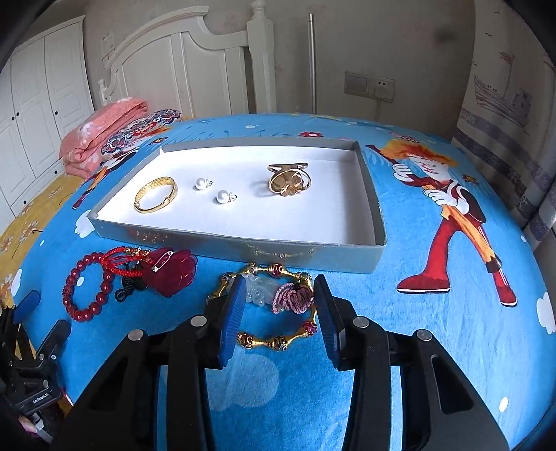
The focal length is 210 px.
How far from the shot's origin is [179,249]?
0.167m

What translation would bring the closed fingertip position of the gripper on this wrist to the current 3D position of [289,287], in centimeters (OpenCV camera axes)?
(0.5, 0.0, 0.3)

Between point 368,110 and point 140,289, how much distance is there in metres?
0.812

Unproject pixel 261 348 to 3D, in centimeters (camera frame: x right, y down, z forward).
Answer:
(-1.1, 7.3, 11.6)

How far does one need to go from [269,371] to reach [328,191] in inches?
6.90

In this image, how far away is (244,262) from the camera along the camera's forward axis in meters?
0.162

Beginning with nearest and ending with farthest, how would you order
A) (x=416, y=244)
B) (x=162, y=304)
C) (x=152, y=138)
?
(x=162, y=304), (x=416, y=244), (x=152, y=138)

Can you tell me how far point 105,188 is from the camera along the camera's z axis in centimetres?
28.6

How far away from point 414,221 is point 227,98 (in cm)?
88.7

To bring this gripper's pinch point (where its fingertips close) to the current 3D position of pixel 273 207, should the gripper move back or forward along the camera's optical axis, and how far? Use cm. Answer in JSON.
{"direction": "forward", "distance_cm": 7.4}

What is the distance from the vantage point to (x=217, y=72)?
69.9 centimetres

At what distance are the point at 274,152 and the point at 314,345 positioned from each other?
0.753ft

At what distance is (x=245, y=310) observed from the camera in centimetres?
13.5

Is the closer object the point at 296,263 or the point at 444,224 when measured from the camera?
the point at 296,263

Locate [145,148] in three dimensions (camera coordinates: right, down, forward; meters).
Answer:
(-0.294, -0.179, 0.381)

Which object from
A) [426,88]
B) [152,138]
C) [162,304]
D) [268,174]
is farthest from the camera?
[426,88]

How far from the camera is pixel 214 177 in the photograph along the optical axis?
0.249 metres

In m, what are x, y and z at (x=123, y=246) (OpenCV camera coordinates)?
(-0.155, 0.017, 0.172)

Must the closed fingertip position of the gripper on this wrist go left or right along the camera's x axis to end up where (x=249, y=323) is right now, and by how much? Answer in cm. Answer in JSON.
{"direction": "left", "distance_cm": 2.1}

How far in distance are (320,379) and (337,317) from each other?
55 mm

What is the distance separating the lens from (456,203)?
7.89 inches

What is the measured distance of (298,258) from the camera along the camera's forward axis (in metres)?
0.145

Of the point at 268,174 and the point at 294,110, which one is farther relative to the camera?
the point at 294,110

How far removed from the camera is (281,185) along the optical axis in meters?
0.211

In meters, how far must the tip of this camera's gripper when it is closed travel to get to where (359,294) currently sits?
0.056

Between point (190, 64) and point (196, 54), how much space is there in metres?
0.062

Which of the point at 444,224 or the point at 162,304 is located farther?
the point at 444,224
